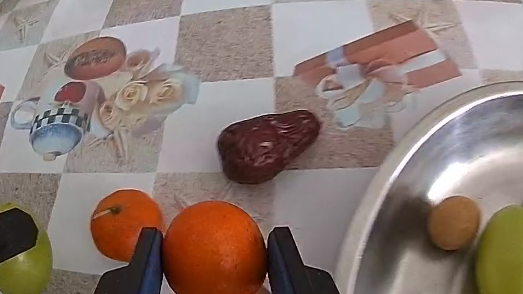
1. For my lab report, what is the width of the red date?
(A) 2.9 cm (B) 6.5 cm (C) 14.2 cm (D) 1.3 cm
A
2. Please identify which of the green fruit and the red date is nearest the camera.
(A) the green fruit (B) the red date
A
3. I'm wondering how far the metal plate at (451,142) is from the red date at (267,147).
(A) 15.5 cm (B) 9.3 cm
B
